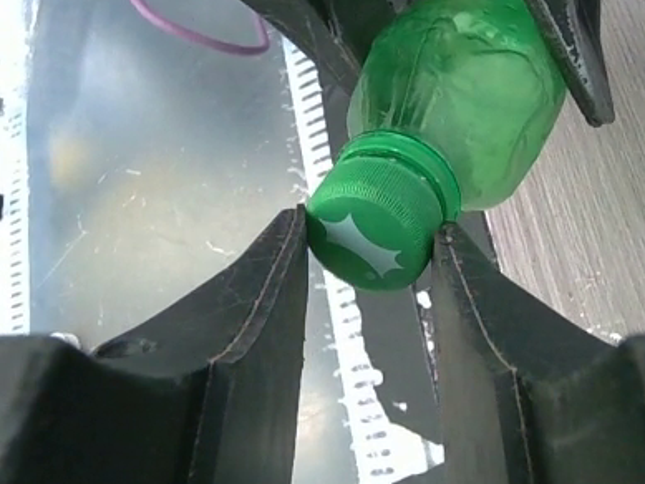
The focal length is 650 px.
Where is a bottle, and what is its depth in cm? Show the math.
Pixel: (460, 91)
Endpoints: (366, 59), (497, 203)
Size in pixels = sqrt((497 - 366)**2 + (203 - 59)**2) = 195 px
Actual size ~ 5.4 cm
Depth = focal length * actual size / size in pixels = 650 * 5.4 / 195 = 18.0 cm
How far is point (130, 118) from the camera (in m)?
0.61
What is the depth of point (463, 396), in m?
0.08
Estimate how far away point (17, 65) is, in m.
0.72
